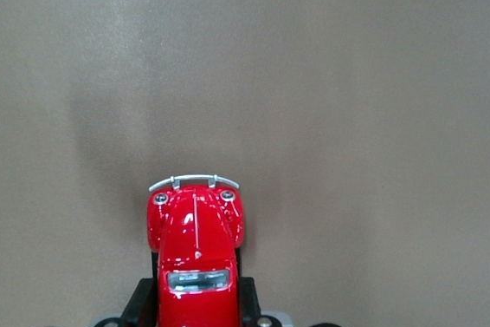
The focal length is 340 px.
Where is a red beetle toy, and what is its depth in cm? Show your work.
Location: (196, 283)
Opposite edges: (157, 274), (238, 274)
Size in pixels = 238 - 157 = 81 px
Actual size ~ 3.4 cm
Distance from the camera = focal length * actual size / size in pixels = 340 * 3.4 / 81 = 14.3 cm
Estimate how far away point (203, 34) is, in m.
0.16
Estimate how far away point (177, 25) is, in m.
0.16
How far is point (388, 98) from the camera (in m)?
0.17
